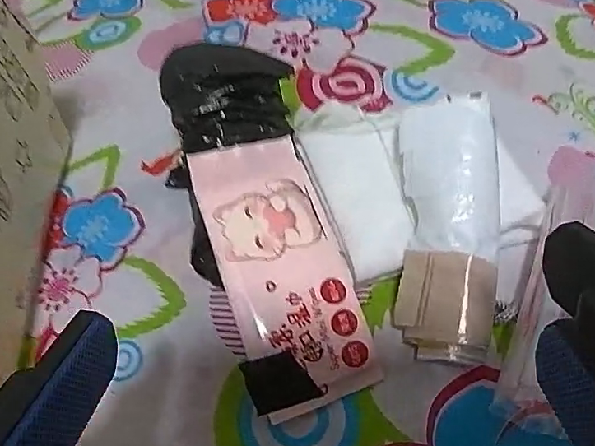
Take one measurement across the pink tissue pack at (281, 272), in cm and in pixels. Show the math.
Physical size ≈ 4.0 cm
Edge pixels: (226, 291), (341, 253)
Apparent size = sqrt((341 - 226)^2 + (291 - 253)^2) = 121 px
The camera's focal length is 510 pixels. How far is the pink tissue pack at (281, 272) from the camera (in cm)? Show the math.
Depth = focal length * physical size / apparent size = 510 * 4.0 / 121 = 16.9 cm
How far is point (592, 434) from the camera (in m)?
0.068
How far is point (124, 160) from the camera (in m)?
0.229
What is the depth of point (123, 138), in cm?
24.0
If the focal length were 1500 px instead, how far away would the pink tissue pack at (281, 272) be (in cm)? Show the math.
Depth = focal length * physical size / apparent size = 1500 * 4.0 / 121 = 49.6 cm
